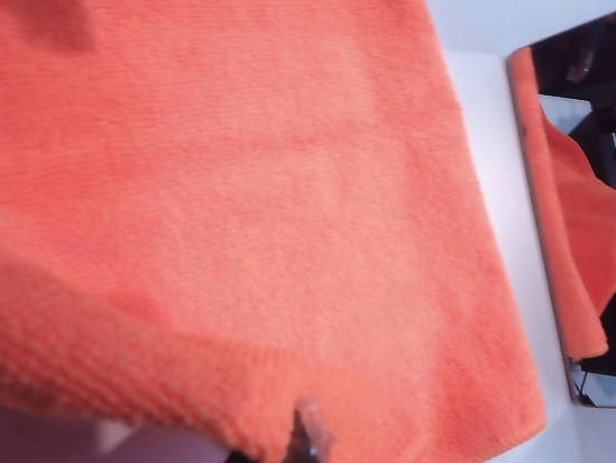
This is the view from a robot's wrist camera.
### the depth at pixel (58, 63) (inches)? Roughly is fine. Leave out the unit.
6

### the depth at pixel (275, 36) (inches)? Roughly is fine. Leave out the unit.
8

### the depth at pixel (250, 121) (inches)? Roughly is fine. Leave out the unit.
7

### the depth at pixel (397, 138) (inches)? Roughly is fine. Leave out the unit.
9

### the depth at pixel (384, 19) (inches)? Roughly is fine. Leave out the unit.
9

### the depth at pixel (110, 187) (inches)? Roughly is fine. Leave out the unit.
6

